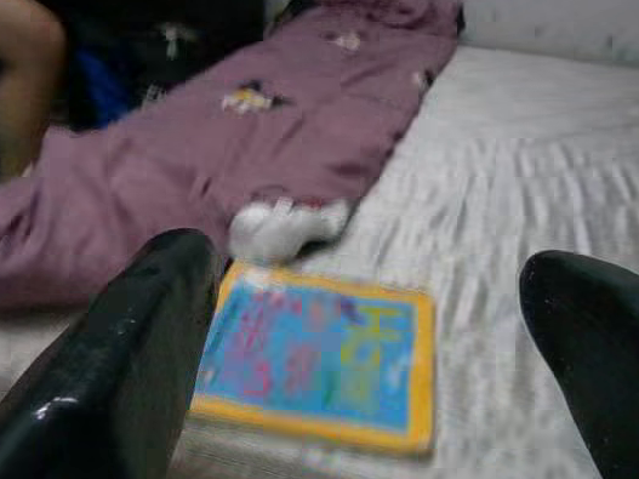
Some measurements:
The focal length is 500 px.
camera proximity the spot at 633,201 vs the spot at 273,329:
the spot at 273,329
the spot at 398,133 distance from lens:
0.76 meters
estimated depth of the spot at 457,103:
0.93 meters
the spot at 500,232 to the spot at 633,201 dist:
0.22 meters
